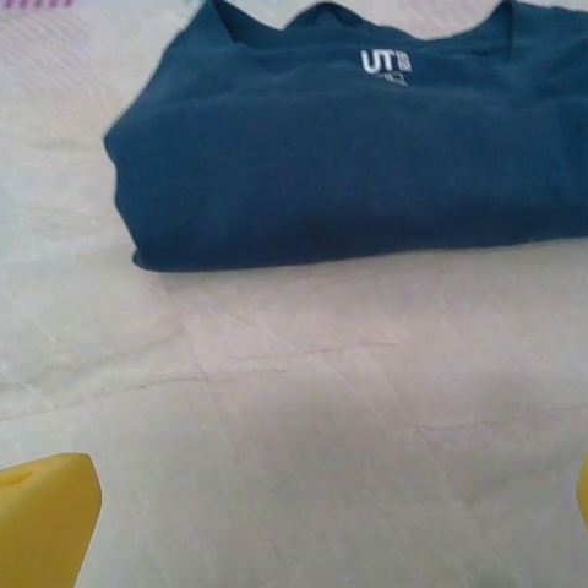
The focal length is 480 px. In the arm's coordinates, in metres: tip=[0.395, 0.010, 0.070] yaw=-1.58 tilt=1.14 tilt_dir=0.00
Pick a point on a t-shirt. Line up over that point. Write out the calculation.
T-shirt: at (409, 147)
Going straight down, the gripper lands at: (343, 544)
Offset right in the image ≈ 0.028 m
Offset up in the image ≈ 0.122 m
Image right, in the arm's axes = (cos(yaw), sin(yaw)) = (cos(-1.58), sin(-1.58)) = (-0.009, -1.000)
Image up, in the arm's axes = (-sin(yaw), cos(yaw)) = (1.000, -0.009)
Move = offset right · image right + offset up · image up = 0.028 · (-0.009, -1.000) + 0.122 · (1.000, -0.009) = (0.122, -0.029) m
Target = tip + move = (0.395, 0.010) + (0.122, -0.029) = (0.517, -0.019) m
Length of the move = √(0.122² + (-0.029)²) = 0.125 m
Lined up before the move (within 0.02 m)? 0.125 ≥ 0.02, so no
